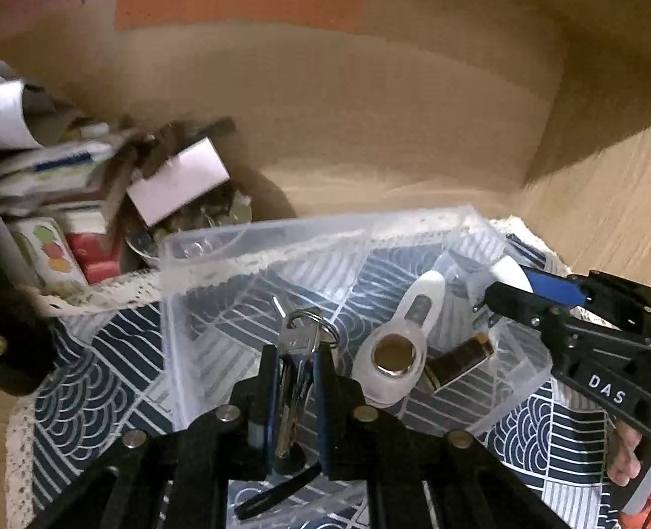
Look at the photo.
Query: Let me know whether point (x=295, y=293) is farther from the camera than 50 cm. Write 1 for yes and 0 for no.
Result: 0
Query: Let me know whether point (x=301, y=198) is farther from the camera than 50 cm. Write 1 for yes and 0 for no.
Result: 0
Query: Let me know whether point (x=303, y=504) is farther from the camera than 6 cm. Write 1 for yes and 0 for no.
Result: 1
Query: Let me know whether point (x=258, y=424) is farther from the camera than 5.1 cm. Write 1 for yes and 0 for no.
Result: 1
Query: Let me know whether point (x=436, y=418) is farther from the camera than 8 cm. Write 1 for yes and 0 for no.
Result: 1
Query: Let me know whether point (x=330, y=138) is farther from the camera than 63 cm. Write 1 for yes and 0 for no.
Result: 0
